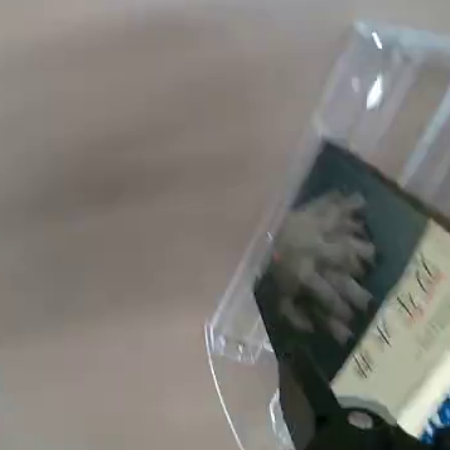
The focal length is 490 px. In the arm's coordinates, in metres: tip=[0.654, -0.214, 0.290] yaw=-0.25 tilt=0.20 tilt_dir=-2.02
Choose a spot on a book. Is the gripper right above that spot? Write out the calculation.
Book: at (356, 272)
Spot straight below the gripper: (170, 136)
Gap right in the image ≈ 0.125 m
Gap up in the image ≈ -0.063 m
Image right, in the arm's axes = (cos(yaw), sin(yaw)) = (cos(-0.25), sin(-0.25)) = (0.969, -0.247)
Image up, in the arm's axes = (-sin(yaw), cos(yaw)) = (0.247, 0.969)
Move = gap right × image right + gap up × image up = 0.125 × (0.969, -0.247) + (-0.063) × (0.247, 0.969) = (0.106, -0.092) m
New position = tip + move = (0.654, -0.214) + (0.106, -0.092) = (0.760, -0.306) m
Length of the move = √(0.106² + (-0.092)²) = 0.140 m
Lined up (within 0.02 m)? 0.140 ≥ 0.02, so no
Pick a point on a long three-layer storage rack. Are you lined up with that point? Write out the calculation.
Long three-layer storage rack: at (430, 95)
Spot straight below the gripper: (170, 136)
Gap right in the image ≈ 0.216 m
Gap up in the image ≈ 0.036 m
Image right, in the arm's axes = (cos(yaw), sin(yaw)) = (cos(-0.25), sin(-0.25)) = (0.969, -0.247)
Image up, in the arm's axes = (-sin(yaw), cos(yaw)) = (0.247, 0.969)
Move = gap right × image right + gap up × image up = 0.216 × (0.969, -0.247) + 0.036 × (0.247, 0.969) = (0.218, -0.018) m
New position = tip + move = (0.654, -0.214) + (0.218, -0.018) = (0.872, -0.232) m
Length of the move = √(0.218² + (-0.018)²) = 0.219 m
Lined up (within 0.02 m)? 0.219 ≥ 0.02, so no
